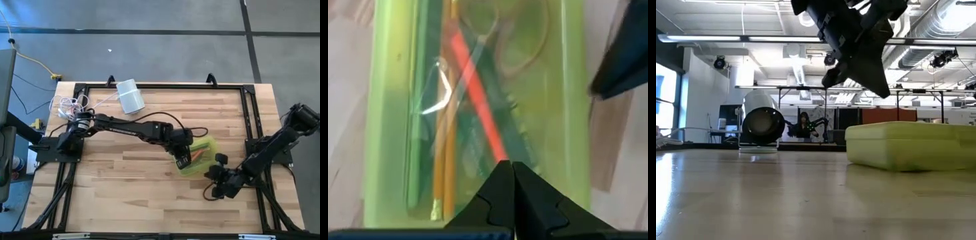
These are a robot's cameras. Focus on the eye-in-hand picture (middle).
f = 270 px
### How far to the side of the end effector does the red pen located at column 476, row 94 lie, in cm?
2.2cm to the left, more or less.

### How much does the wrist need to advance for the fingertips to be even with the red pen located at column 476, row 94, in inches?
Still 4.4in.

